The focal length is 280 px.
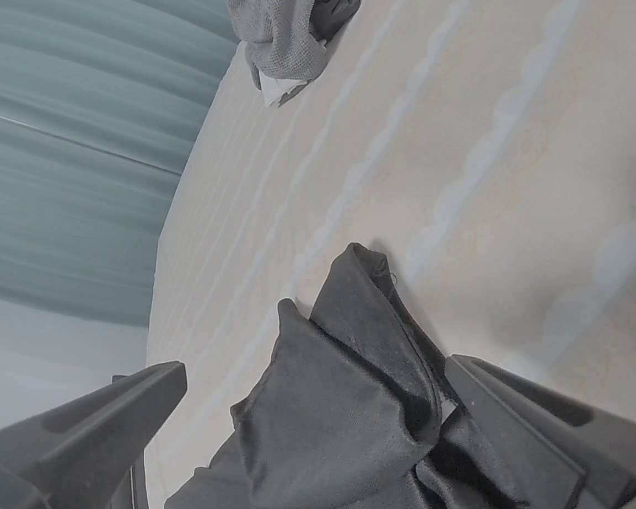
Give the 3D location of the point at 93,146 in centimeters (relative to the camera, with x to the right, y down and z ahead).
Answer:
(-120.9, -54.8, 120.2)

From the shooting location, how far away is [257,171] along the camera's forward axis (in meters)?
0.378

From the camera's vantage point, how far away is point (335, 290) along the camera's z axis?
0.590ft

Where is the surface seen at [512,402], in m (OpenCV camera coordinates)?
(0.050, 0.039, 0.061)

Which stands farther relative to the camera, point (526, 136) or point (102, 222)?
point (102, 222)

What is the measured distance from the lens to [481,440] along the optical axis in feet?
0.330

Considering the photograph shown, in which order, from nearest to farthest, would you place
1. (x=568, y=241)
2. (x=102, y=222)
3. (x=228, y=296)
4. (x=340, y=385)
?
(x=568, y=241) < (x=340, y=385) < (x=228, y=296) < (x=102, y=222)

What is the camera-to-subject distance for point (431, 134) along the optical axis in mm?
153

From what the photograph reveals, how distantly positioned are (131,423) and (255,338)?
229 millimetres

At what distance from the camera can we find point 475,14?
0.422ft

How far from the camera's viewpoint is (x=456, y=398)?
0.380ft

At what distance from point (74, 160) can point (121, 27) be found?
2.494ft

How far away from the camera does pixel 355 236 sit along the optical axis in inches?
7.57

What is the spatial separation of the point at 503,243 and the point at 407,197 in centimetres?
6.4

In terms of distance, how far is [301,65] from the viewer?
0.853 feet

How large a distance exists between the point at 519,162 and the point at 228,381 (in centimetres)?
34.7

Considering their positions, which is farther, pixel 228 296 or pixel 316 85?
pixel 228 296

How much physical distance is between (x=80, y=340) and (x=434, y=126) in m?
2.799

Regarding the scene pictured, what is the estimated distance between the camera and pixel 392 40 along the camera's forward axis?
18.9 cm

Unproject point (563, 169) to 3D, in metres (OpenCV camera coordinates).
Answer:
(0.103, -0.032, 0.093)

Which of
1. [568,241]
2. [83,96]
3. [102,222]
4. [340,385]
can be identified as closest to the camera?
[568,241]

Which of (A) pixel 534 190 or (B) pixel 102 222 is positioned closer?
(A) pixel 534 190

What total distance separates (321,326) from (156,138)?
5.101ft
